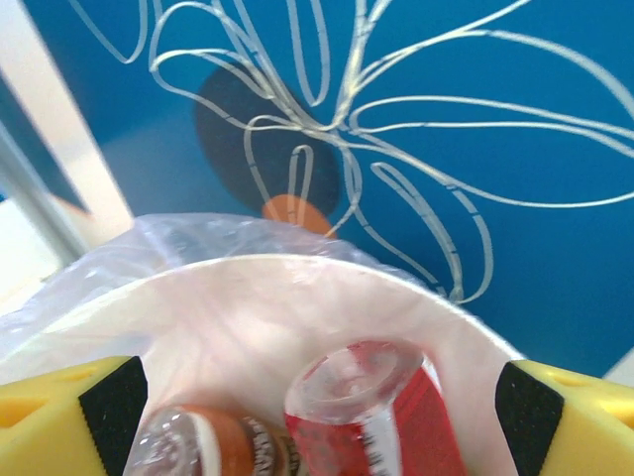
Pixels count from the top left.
depth to the spot at [278, 450]: 10 in
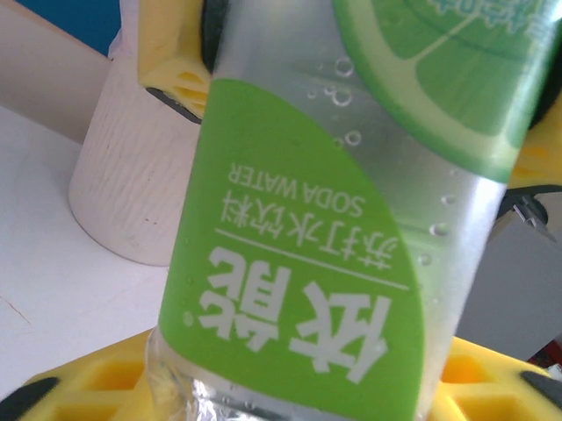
depth to the spot at [414, 38]: 2 in
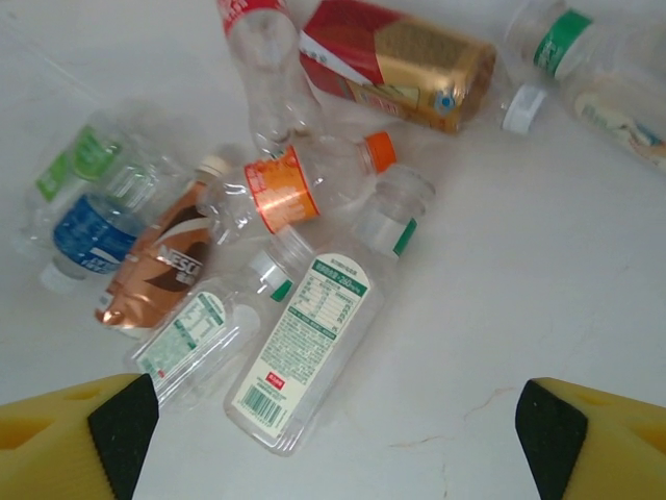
depth to the spot at [212, 77]: 16 in
